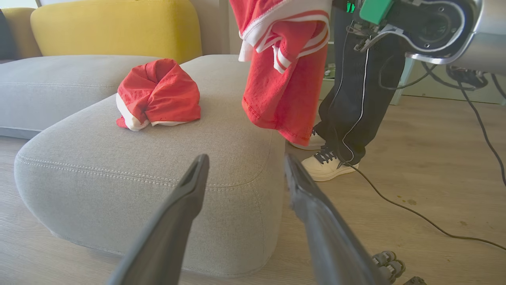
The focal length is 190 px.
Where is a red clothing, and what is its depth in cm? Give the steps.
Position in the image: (159, 94)
Endpoints: (116, 99), (197, 88)
Span in the image = sqrt((197 - 116)^2 + (99 - 88)^2) = 82 px
True span ≈ 17.2 cm
Depth = focal length * true span / span in the image = 190 * 17.2 / 82 = 39.9 cm
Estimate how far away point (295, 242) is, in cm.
58.6
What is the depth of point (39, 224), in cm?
59.5
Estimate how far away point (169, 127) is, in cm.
39.2
